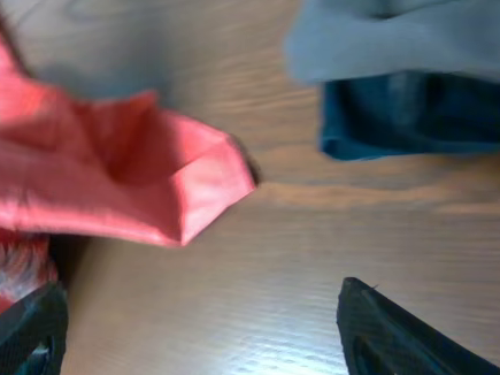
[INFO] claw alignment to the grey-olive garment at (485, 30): 10 centimeters to the right; 6 centimeters up
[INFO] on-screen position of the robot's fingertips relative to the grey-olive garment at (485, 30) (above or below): below
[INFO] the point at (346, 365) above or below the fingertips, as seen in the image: below
